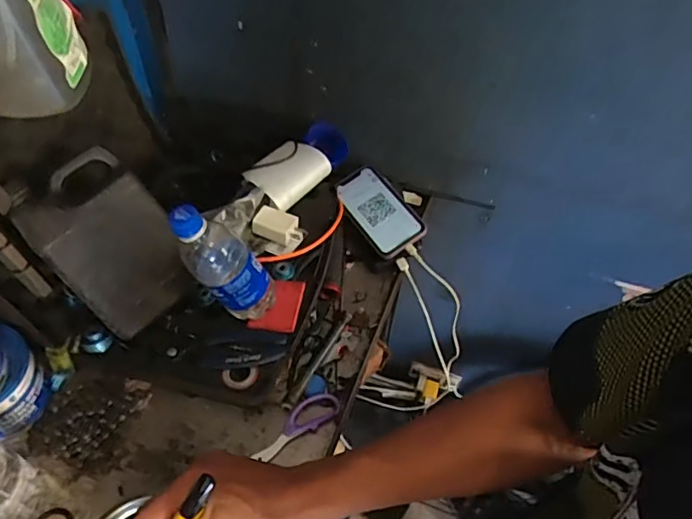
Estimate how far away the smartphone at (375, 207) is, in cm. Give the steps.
Opposite edges: (349, 175), (407, 246)
Real span across the line of sight ≈ 13.3 cm
Span in the image = √((407 - 349)² + (246 - 175)²) = 92 px
Focal length ≈ 540 px
Distance from the camera = focal length · real span / span in the image = 540 · 13.3 / 92 = 78.1 cm
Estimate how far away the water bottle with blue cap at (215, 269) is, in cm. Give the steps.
Opposite edges: (171, 211), (268, 308)
Real span across the line of sight ≈ 15.1 cm
Span in the image = √((268 - 171)² + (308 - 211)²) = 137 px
Distance from the camera = focal length · real span / span in the image = 540 · 15.1 / 137 = 59.5 cm
